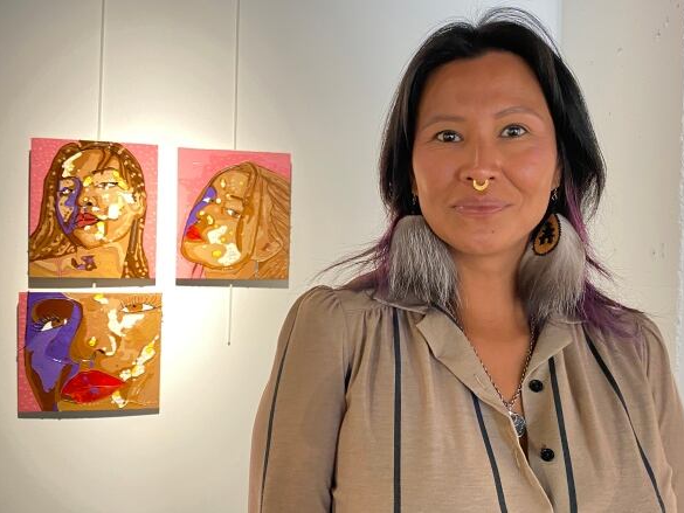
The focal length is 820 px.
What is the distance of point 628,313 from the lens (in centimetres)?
140

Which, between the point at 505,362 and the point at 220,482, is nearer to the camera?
the point at 505,362

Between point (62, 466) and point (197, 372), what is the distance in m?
0.50

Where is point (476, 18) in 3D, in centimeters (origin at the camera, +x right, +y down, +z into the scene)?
(48, -84, 289)

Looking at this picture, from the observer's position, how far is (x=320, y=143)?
2.82 metres

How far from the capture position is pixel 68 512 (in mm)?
2537

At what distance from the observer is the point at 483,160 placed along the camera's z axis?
125 cm

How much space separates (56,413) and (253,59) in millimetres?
1302

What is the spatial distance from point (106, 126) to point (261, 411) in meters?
1.60

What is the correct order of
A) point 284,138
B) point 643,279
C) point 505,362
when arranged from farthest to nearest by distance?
point 284,138 → point 643,279 → point 505,362

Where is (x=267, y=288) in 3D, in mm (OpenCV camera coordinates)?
(-252, 106, 2748)

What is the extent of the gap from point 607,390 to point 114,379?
171 cm

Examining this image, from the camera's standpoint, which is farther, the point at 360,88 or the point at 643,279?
the point at 360,88

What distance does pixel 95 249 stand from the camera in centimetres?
254

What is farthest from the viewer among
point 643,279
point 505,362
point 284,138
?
point 284,138

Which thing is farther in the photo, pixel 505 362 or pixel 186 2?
pixel 186 2

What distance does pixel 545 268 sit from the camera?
4.39 ft

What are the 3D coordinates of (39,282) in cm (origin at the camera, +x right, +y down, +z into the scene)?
(-93, 8, 250)

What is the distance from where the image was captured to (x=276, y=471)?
1163 mm

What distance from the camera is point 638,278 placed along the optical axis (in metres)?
2.38

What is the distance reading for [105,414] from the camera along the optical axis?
2571 millimetres

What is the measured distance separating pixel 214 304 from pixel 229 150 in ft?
1.68

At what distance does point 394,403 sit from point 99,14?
1895 mm
